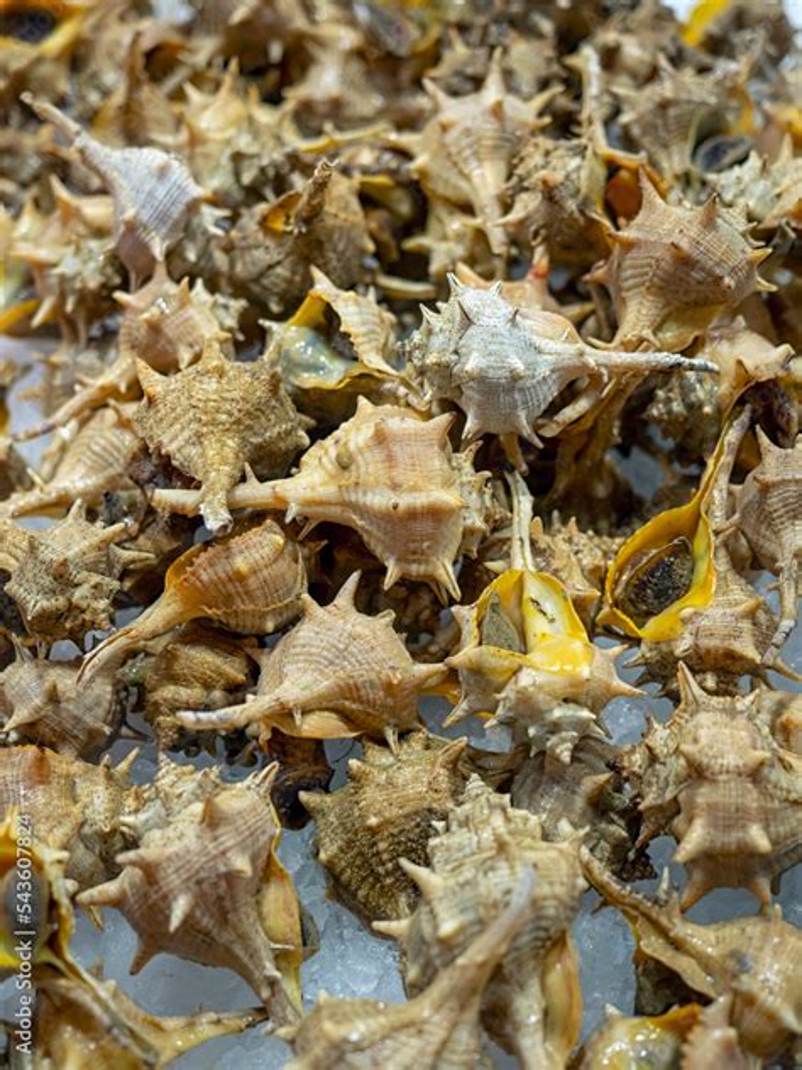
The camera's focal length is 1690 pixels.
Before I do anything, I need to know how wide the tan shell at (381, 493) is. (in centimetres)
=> 3.7 centimetres
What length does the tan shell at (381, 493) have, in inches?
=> 2.7 inches
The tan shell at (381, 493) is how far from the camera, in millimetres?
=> 352 millimetres
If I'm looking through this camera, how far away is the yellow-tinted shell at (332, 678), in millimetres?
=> 347 millimetres
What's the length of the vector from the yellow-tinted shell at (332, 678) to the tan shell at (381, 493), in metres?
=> 0.039 metres
